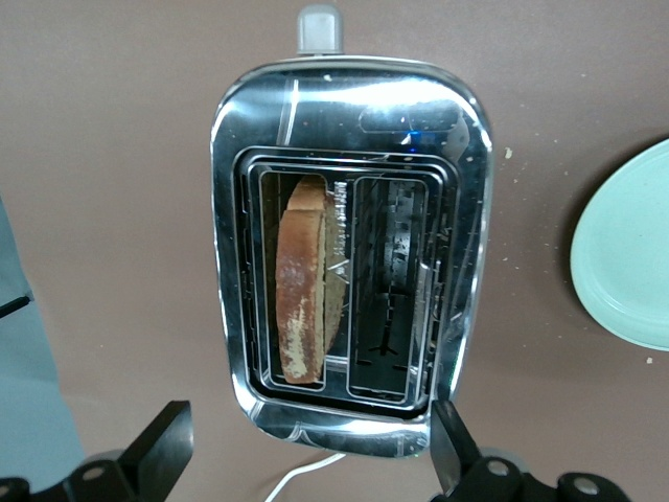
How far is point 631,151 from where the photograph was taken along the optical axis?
0.338m

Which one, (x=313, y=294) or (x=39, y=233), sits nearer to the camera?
(x=313, y=294)

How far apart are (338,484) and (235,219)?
46.8 cm

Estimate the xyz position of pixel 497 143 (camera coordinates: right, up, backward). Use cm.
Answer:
(14.1, 9.9, -35.8)

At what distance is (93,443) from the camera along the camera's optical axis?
2.039ft

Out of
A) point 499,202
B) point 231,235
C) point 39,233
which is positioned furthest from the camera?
point 39,233

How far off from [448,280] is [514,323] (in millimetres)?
239

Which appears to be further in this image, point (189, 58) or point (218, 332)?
point (218, 332)

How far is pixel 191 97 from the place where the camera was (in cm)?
39.5

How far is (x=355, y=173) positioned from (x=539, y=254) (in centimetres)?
25.9

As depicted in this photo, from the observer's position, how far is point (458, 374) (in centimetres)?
24.2

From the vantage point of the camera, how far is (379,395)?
0.257 meters

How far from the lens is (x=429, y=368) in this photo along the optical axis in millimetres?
241

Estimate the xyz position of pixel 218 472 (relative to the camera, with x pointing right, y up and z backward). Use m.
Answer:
(-0.174, -0.316, -0.587)

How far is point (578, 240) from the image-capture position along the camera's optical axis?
351 mm

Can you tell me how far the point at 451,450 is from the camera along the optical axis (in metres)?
0.120

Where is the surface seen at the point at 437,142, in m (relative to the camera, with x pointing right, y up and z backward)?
(0.047, 0.054, -0.193)

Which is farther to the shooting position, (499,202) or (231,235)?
(499,202)

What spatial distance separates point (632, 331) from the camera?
37.6 centimetres

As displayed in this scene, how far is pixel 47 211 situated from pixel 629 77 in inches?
23.87

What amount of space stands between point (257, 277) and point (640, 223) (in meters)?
0.332

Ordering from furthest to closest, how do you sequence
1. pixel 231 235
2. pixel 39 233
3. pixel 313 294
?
pixel 39 233
pixel 231 235
pixel 313 294

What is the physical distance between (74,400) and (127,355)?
14.4 cm
